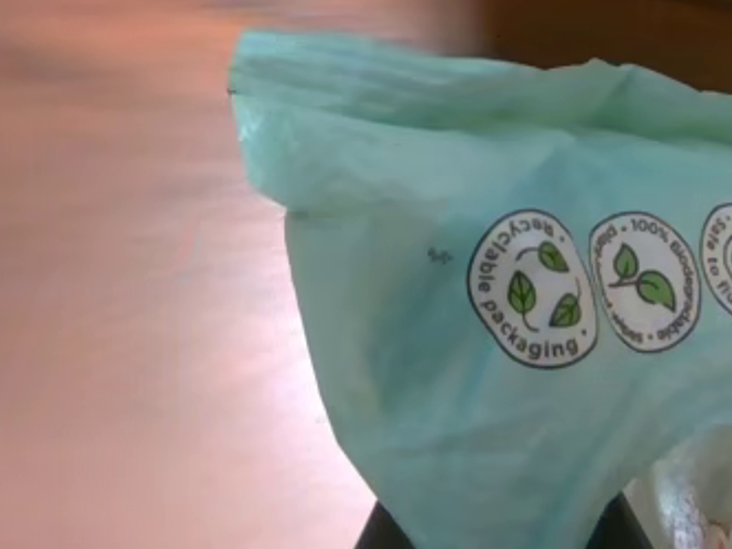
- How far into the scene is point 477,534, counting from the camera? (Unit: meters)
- The depth is 0.07 meters.
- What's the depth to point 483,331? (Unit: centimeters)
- Point 483,331 sits about 7 centimeters away.
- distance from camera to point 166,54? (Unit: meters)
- 0.12 meters from the camera.
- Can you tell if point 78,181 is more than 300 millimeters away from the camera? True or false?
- false
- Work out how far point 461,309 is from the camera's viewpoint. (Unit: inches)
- 3 inches from the camera.
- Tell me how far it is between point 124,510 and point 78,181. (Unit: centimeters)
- Around 8 centimeters, point to point.
